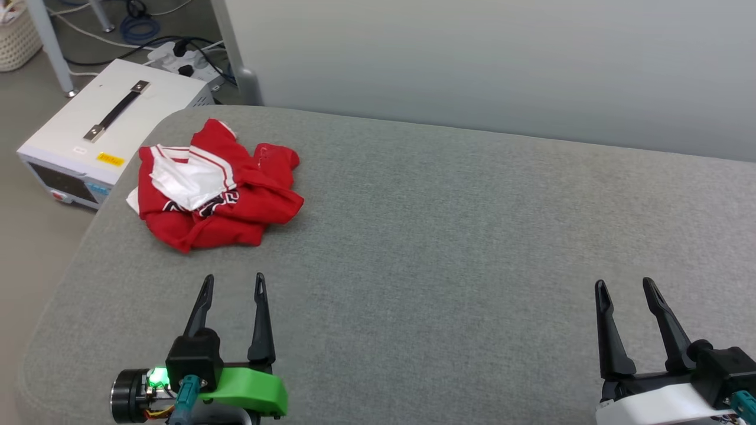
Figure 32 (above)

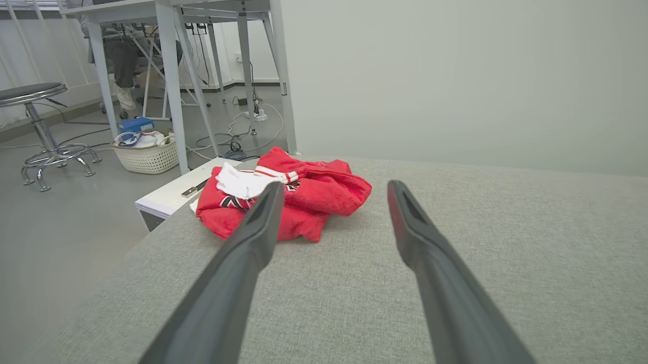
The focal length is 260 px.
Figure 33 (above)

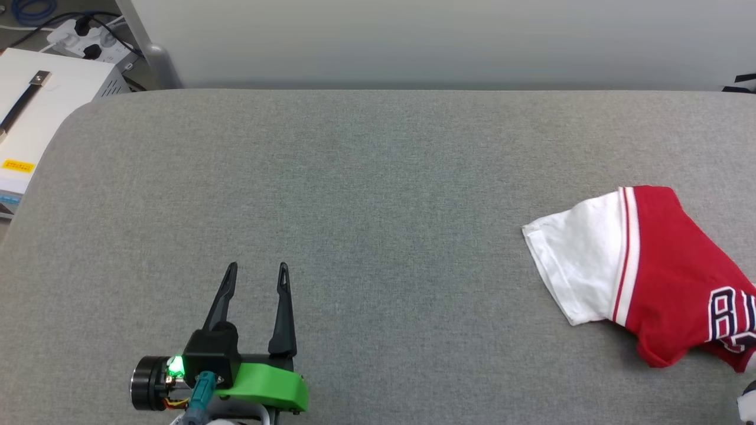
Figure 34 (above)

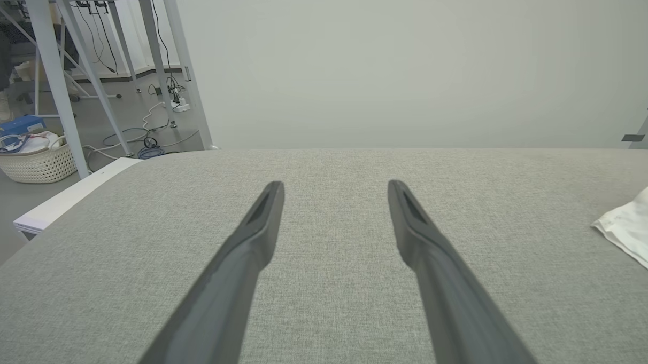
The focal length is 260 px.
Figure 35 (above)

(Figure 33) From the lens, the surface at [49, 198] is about 1.167 meters away.
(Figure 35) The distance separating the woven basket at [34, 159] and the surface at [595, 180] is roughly 1.657 meters.
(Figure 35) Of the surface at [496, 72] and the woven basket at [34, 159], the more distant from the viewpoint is the woven basket at [34, 159].
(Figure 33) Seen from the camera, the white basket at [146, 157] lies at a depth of 1.240 meters.
